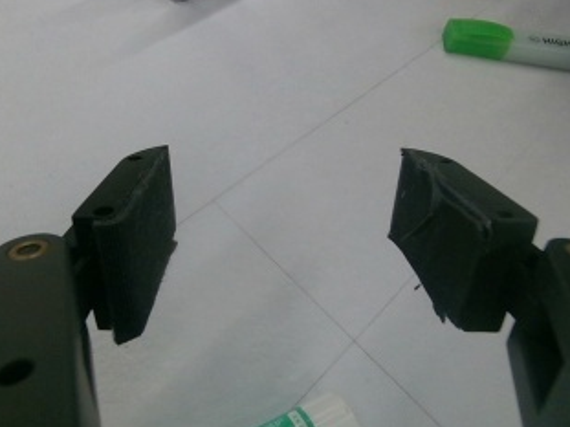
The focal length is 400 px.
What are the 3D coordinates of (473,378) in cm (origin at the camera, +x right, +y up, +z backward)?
(7.8, -6.8, -16.9)

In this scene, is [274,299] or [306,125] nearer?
[274,299]

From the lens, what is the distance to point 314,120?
0.766 ft

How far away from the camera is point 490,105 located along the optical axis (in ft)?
0.854

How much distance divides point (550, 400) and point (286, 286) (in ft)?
0.396

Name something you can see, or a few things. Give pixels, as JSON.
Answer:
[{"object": "small white tube", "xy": [301, 424]}]

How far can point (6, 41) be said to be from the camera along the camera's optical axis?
0.237 metres

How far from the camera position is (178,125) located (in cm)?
21.9

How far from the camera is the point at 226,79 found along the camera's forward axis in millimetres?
243

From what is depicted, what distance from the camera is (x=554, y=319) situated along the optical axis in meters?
0.068

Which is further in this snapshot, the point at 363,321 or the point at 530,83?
the point at 530,83

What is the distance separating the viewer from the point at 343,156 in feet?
0.728

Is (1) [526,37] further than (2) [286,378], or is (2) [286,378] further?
(1) [526,37]

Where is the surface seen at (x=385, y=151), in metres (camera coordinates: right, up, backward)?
(0.056, 0.035, -0.228)

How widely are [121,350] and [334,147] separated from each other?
148mm

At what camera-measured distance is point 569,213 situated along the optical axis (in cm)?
22.2

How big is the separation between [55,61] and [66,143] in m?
0.068

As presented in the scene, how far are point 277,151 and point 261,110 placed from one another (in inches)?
1.23
